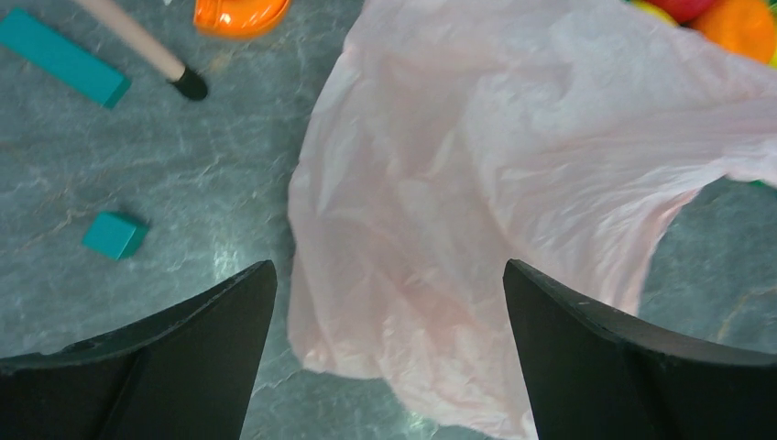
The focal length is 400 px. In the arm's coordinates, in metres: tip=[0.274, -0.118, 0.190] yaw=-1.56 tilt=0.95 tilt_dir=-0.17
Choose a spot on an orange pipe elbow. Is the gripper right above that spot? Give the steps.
Orange pipe elbow: pixel (230, 18)
Going straight down, the gripper lands at: (349, 257)
Gap right in the image ≈ -0.082 m
Gap up in the image ≈ 0.174 m
Image right, in the arm's axes = (cos(yaw), sin(yaw)) = (cos(-1.56), sin(-1.56)) = (0.011, -1.000)
Image up, in the arm's axes = (-sin(yaw), cos(yaw)) = (1.000, 0.011)
Move = gap right × image right + gap up × image up = -0.082 × (0.011, -1.000) + 0.174 × (1.000, 0.011) = (0.173, 0.084) m
Goal = tip + move = (0.274, -0.118) + (0.173, 0.084) = (0.447, -0.034) m
Distance to move = √(0.173² + 0.084²) = 0.192 m
Lined up (within 0.02 m)? 0.192 ≥ 0.02, so no
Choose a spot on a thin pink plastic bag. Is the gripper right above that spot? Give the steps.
Thin pink plastic bag: pixel (527, 123)
Going straight down, the gripper lands at: (349, 257)
Gap right in the image ≈ 0.101 m
Gap up in the image ≈ 0.082 m
Image right, in the arm's axes = (cos(yaw), sin(yaw)) = (cos(-1.56), sin(-1.56)) = (0.011, -1.000)
Image up, in the arm's axes = (-sin(yaw), cos(yaw)) = (1.000, 0.011)
Move = gap right × image right + gap up × image up = 0.101 × (0.011, -1.000) + 0.082 × (1.000, 0.011) = (0.083, -0.100) m
Goal = tip + move = (0.274, -0.118) + (0.083, -0.100) = (0.357, -0.218) m
Distance to move = √(0.083² + (-0.100)²) = 0.130 m
Lined up (within 0.02 m)? 0.130 ≥ 0.02, so no
